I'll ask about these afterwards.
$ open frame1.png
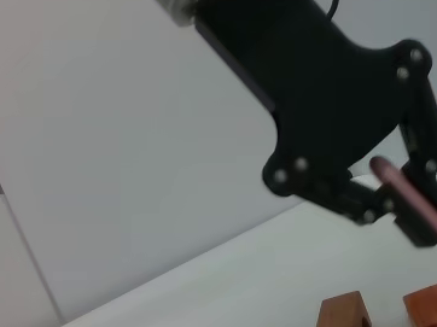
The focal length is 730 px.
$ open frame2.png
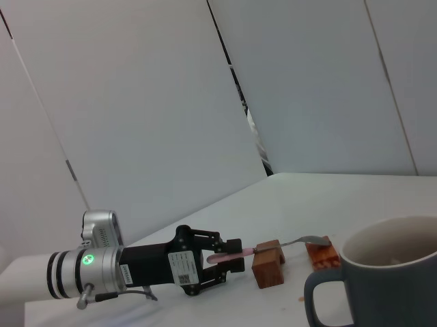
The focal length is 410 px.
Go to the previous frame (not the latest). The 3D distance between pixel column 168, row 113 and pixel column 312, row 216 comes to 22cm.
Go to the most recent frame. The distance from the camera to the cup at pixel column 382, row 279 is 25cm.
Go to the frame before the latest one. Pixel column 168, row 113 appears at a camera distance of 92cm.
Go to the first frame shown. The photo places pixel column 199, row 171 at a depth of 93cm.
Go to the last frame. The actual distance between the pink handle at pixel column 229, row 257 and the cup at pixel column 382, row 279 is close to 26cm.
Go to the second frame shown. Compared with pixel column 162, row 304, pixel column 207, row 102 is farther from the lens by 41cm.
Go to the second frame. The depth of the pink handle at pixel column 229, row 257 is 50cm.
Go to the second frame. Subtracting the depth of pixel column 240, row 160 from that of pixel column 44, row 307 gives -30cm.
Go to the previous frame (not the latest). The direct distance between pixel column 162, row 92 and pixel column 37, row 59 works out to 15cm.
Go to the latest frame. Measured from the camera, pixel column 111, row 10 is 85cm away.
